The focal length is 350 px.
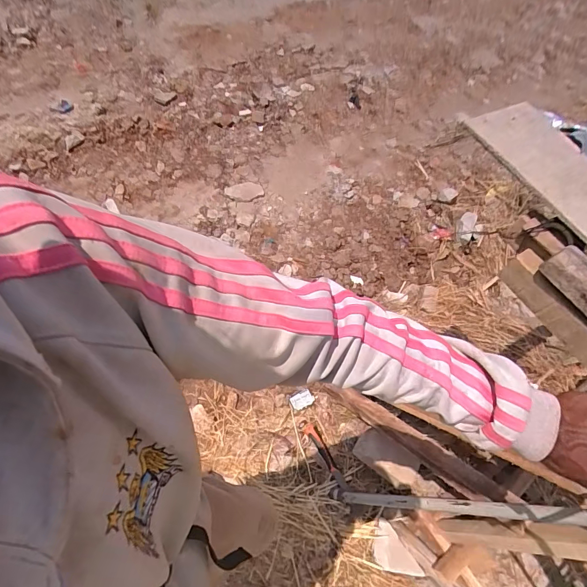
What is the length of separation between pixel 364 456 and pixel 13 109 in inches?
100.68

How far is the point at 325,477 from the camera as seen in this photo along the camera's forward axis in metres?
1.262

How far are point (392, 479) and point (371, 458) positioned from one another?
105mm

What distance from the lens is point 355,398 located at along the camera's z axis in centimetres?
129.7

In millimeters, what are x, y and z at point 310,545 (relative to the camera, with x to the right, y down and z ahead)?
(56, 832, 1149)

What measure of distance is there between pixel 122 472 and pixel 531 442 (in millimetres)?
357

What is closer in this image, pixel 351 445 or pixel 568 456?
pixel 568 456

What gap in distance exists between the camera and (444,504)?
2.977 feet

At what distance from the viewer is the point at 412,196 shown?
2.326 metres

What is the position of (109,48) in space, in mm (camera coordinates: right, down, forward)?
(-1104, -1472, 2091)

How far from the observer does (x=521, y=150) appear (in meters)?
0.612

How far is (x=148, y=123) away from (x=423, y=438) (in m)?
2.062

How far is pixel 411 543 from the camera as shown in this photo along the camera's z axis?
3.854ft

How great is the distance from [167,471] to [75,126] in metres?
2.272

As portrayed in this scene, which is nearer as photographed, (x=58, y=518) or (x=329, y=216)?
(x=58, y=518)

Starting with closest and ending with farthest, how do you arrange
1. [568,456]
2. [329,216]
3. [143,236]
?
[143,236] < [568,456] < [329,216]

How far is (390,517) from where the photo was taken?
47.57 inches

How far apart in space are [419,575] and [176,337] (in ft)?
4.371

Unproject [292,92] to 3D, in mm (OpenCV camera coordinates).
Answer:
(-5, -1409, 2446)

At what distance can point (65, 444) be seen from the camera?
0.137 meters

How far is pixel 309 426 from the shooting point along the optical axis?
1.330 m

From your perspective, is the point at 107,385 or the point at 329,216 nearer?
the point at 107,385

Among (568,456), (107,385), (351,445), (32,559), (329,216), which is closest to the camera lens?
(32,559)
